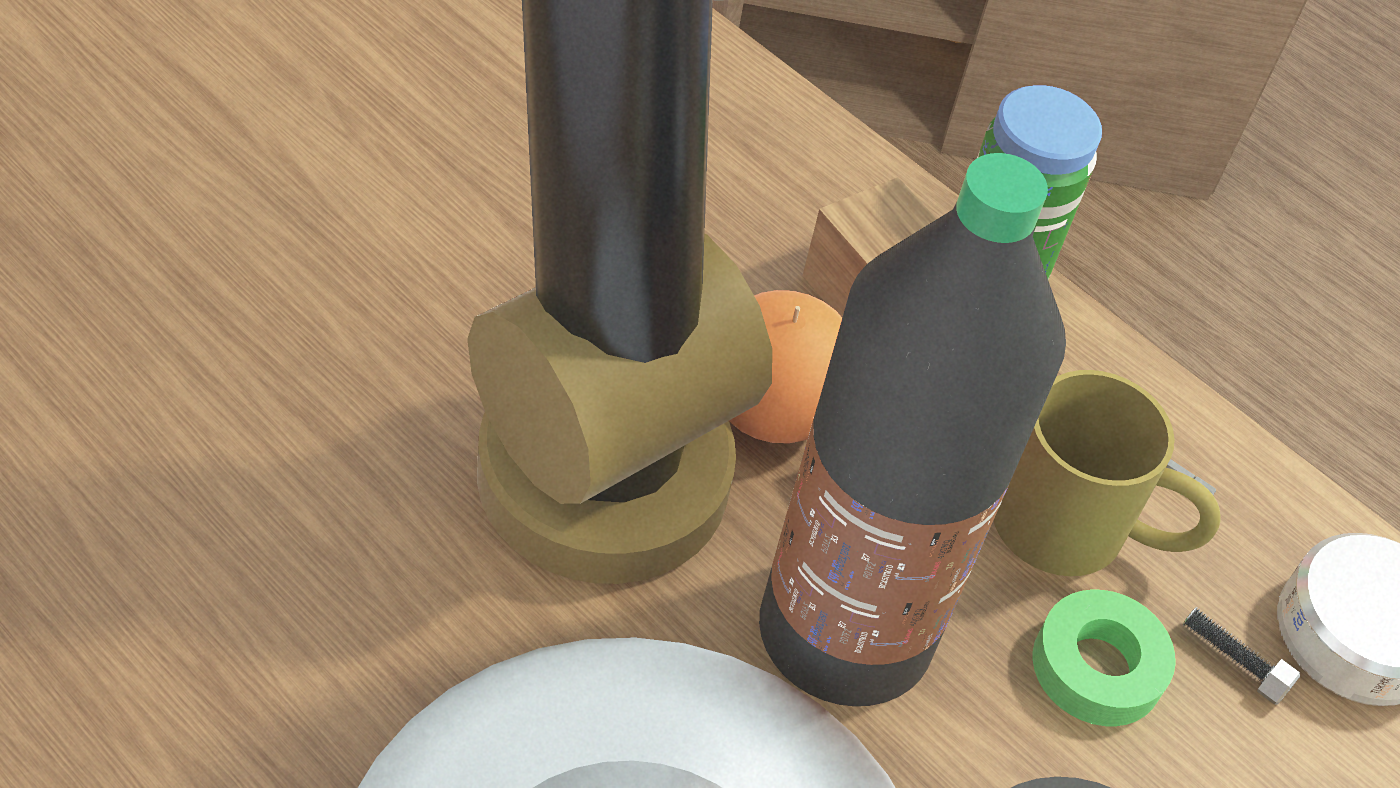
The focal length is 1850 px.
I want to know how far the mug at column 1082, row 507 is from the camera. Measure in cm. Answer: Around 90.0 cm
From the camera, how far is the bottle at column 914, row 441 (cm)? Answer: Around 72.2 cm
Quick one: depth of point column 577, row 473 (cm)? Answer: Around 83.3 cm
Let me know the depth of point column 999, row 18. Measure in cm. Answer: Around 203.1 cm
